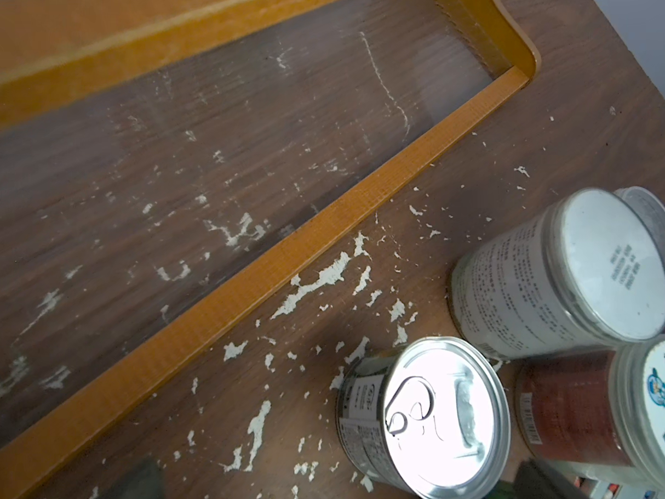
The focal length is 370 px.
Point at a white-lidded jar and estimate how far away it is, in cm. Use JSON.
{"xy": [562, 285], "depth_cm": 19.6}
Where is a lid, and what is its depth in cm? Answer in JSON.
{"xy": [445, 409], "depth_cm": 18.5}
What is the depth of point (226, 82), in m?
0.260
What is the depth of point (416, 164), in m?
0.277
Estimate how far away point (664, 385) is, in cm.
20.8
